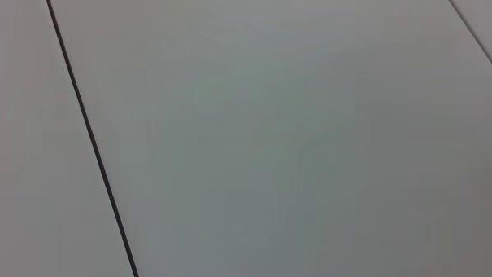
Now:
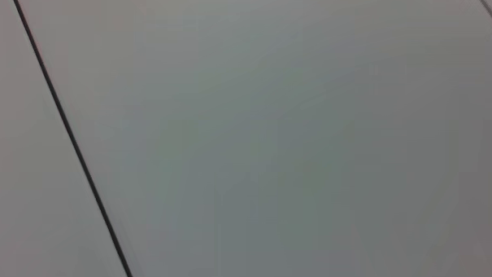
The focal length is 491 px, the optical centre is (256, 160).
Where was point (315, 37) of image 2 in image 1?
[341, 107]
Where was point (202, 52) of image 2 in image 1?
[234, 117]
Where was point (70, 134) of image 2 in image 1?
[108, 189]
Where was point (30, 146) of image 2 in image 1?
[71, 199]
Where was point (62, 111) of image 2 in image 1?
[102, 167]
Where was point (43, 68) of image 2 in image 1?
[88, 126]
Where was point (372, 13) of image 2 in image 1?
[396, 87]
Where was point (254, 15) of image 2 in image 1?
[285, 85]
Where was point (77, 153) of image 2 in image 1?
[114, 208]
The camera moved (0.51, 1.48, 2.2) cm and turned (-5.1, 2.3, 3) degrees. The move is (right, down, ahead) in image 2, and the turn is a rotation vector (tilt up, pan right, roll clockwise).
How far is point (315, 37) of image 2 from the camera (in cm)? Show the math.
Same point in image 1: (341, 107)
Lens distortion: small
Without the rotation = (341, 107) rotated by (5.1, -2.3, -3) degrees = (318, 59)
Disparity in y = 59 - 37 = 22 px
Pixels from centre = 59 - 160 = -101 px
Depth = (focal length · move down - pixels from centre · move ahead) / disparity = (491 · 1.48 - (-101) · 2.2) / 22 = (726.68 - (-222.2)) / 22 = 948.88 / 22 = 43.1 cm
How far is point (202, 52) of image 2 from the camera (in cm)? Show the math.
Same point in image 1: (234, 117)
Lens distortion: small
Without the rotation = (234, 117) rotated by (5.1, -2.3, -3) degrees = (210, 74)
Disparity in y = 74 - 52 = 22 px
Pixels from centre = 74 - 160 = -86 px
Depth = (focal length · move down - pixels from centre · move ahead) / disparity = (491 · 1.48 - (-86) · 2.2) / 22 = (726.68 - (-189.2)) / 22 = 915.88 / 22 = 41.6 cm
